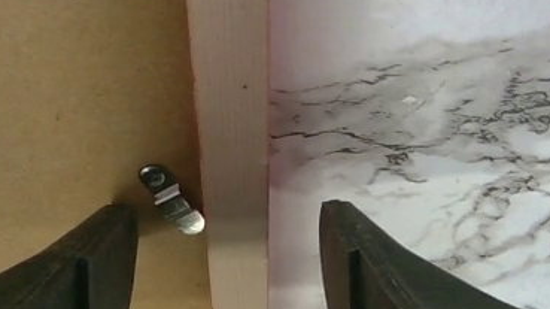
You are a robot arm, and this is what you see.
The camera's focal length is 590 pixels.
Input: I'm aiming for the small metal clip at x=155, y=176: left or right from here?
Output: Left.
